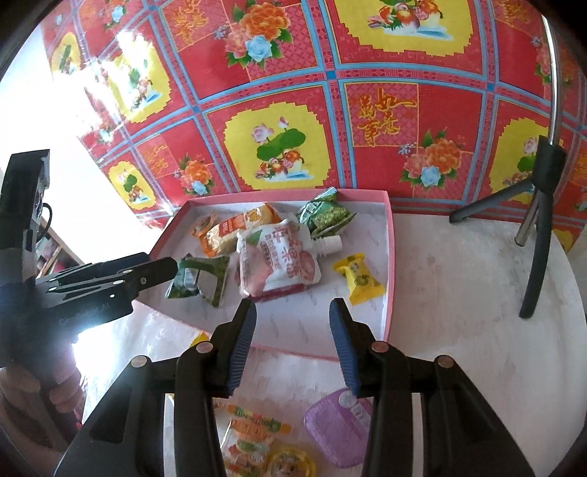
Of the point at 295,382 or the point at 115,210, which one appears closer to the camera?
the point at 295,382

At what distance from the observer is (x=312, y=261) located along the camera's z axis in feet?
0.662

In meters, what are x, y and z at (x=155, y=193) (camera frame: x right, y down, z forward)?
(-0.236, -0.088, 0.323)

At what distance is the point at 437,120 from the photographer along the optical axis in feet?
0.489

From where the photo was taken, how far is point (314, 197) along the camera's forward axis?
0.830 ft

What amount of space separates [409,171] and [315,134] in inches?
4.06

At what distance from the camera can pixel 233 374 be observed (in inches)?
2.71

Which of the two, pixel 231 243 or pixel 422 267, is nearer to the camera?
pixel 422 267

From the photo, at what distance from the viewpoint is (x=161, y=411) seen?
0.050m

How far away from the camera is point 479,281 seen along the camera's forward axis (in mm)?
160

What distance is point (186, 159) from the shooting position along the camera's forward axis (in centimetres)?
25.5

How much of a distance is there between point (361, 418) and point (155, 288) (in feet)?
0.879

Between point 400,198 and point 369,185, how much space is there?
3.9 cm

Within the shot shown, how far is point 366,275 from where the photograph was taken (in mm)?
178

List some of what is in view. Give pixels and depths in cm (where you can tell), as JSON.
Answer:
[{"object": "pink tray", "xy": [388, 264]}, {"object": "green pea bag", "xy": [327, 215], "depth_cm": 21.5}, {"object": "purple packet", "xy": [338, 426], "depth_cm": 11.1}, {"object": "dark green packet", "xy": [200, 277], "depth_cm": 20.3}, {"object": "pink spouted pouch", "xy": [277, 262], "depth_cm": 19.4}, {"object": "orange noodle bag", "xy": [231, 231]}]

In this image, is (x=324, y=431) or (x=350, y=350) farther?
(x=324, y=431)

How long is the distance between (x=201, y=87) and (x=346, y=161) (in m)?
0.171

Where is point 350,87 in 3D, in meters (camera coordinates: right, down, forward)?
(0.047, -0.134, 0.153)
